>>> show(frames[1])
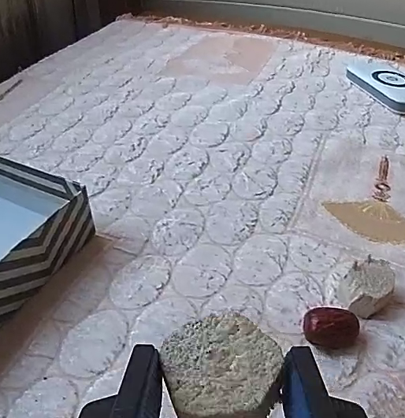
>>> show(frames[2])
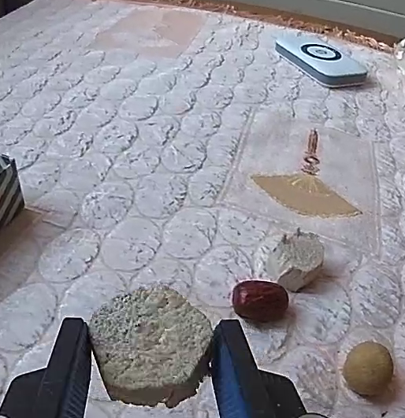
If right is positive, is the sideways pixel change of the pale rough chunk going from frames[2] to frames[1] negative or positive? Positive
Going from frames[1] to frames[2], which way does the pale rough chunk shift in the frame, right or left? Left
